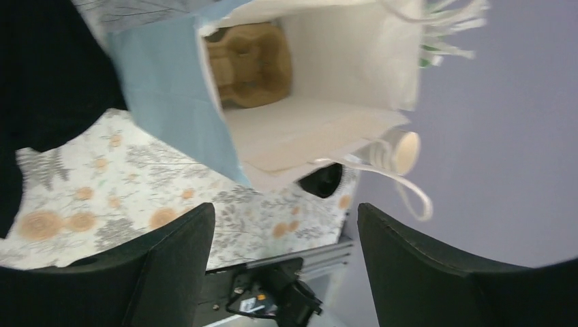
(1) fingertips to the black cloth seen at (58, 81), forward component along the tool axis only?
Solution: 170 mm.
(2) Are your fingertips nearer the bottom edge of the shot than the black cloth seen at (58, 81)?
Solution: Yes.
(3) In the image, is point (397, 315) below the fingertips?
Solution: Yes.
